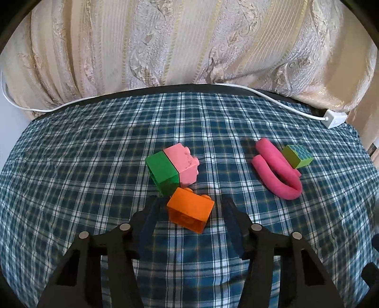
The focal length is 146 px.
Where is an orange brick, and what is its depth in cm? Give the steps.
Pixel: (190, 210)
Edge pixels: (169, 200), (209, 217)
Apparent size = √((209 - 169)² + (217 - 200)²) = 43 px
True size ≈ 3.2 cm
Depth = focal length · true size / apparent size = 146 · 3.2 / 43 = 10.9 cm
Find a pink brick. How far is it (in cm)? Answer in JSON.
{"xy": [183, 166], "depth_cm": 12.8}
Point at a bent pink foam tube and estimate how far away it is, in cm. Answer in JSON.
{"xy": [276, 172], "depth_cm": 14.6}
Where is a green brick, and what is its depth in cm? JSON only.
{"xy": [162, 174], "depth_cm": 12.2}
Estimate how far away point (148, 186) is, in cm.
14.8
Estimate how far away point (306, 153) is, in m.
0.16
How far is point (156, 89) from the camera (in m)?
0.29
